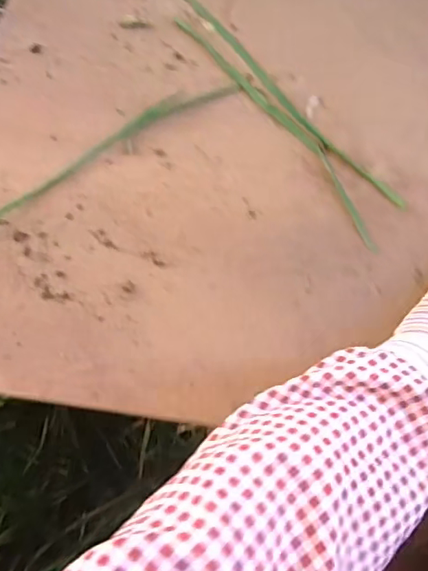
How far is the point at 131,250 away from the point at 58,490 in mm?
392

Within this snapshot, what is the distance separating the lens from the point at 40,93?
0.536 meters

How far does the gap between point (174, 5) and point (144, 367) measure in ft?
1.205

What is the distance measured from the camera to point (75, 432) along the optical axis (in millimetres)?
711

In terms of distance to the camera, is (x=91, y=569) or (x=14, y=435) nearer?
(x=91, y=569)

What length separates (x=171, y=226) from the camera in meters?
0.457

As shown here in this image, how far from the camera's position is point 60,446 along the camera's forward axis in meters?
0.698

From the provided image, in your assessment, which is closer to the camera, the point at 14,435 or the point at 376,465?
the point at 376,465

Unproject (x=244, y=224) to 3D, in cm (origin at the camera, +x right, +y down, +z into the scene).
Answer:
(2.7, -5.0, 44.5)

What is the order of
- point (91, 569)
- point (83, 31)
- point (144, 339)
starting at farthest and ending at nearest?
point (83, 31)
point (144, 339)
point (91, 569)

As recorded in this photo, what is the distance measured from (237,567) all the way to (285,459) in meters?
0.055

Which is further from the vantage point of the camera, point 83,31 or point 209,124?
point 83,31

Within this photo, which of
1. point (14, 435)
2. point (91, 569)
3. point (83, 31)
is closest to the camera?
point (91, 569)

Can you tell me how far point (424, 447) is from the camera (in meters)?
0.292

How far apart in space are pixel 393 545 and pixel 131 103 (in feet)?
1.398

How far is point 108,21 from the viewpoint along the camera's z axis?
0.555 metres

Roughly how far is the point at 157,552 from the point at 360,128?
0.381 meters

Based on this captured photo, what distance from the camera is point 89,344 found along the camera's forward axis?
42.6cm

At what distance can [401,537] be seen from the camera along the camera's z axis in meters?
0.274

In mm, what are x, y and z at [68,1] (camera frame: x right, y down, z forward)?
(-145, -289, 576)

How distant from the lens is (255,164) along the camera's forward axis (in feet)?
1.521

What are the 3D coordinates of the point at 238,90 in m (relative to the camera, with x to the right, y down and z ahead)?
(0.024, -0.179, 0.496)

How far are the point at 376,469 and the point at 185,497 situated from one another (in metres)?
0.105
